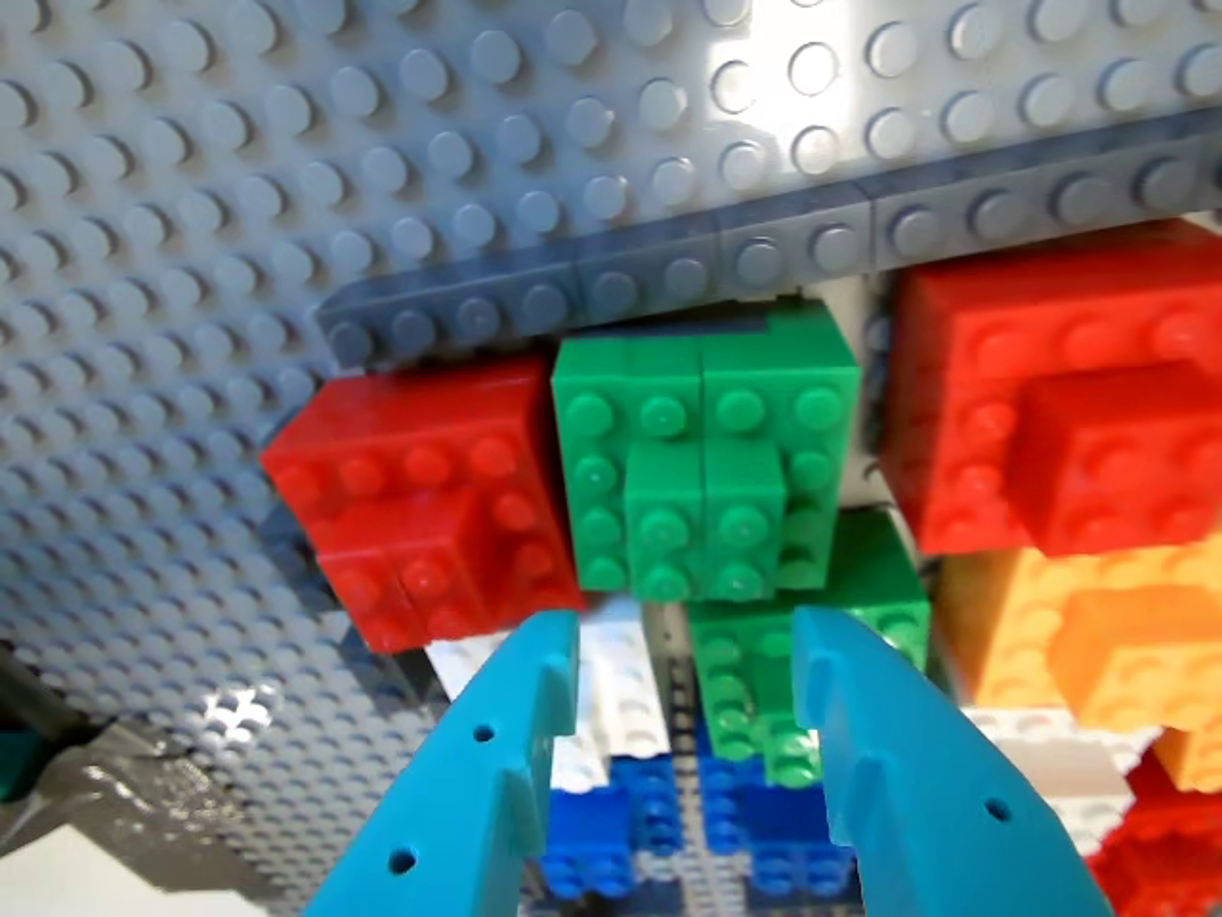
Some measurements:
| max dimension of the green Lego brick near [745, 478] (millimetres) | 16 |
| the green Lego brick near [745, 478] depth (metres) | 0.06 |
